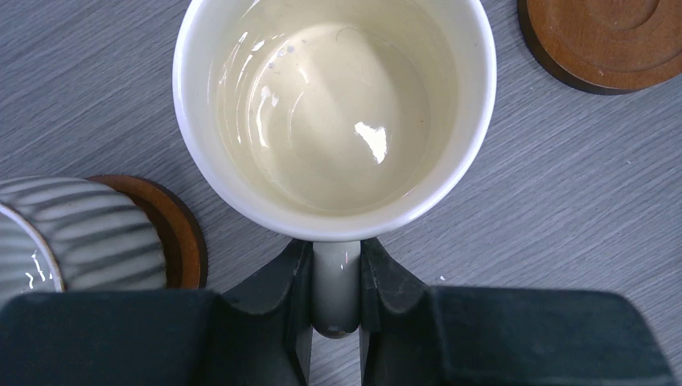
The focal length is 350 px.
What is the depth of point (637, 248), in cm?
20.3
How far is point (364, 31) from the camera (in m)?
0.13
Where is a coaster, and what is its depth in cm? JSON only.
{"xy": [166, 211], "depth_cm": 20.2}
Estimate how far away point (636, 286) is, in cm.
20.3
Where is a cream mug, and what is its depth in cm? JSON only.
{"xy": [334, 90], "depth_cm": 13.1}
